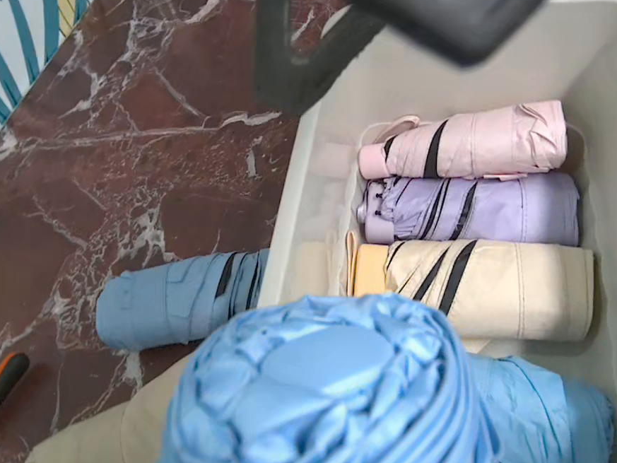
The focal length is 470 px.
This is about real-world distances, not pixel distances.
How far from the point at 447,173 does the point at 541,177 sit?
0.070 m

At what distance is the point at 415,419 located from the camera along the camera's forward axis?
0.062 metres

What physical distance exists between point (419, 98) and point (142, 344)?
28.4 centimetres

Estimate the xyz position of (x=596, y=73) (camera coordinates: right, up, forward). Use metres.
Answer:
(0.192, 0.098, 0.306)

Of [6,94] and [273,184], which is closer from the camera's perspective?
[273,184]

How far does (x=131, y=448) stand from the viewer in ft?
1.031

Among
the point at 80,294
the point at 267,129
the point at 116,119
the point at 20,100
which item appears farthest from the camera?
the point at 20,100

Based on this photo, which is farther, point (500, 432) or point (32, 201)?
point (32, 201)

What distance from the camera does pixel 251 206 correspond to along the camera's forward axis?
1.510ft

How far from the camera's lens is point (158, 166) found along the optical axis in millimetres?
511

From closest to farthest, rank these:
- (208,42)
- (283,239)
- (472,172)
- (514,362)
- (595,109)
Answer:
1. (283,239)
2. (514,362)
3. (595,109)
4. (472,172)
5. (208,42)

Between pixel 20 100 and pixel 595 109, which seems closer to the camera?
pixel 595 109

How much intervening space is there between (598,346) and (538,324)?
38 mm

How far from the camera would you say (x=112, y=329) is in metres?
0.382

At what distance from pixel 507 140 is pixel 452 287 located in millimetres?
110

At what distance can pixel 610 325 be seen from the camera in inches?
11.77

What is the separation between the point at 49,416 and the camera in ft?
1.307

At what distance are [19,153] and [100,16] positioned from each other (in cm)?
23.3

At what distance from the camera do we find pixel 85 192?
51.4 cm

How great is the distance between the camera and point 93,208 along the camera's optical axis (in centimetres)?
50.0

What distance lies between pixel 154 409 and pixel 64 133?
0.379 m

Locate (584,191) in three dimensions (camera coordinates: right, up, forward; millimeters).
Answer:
(207, 28, 349)

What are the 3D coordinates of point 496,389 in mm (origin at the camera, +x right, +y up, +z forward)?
(114, -89, 286)
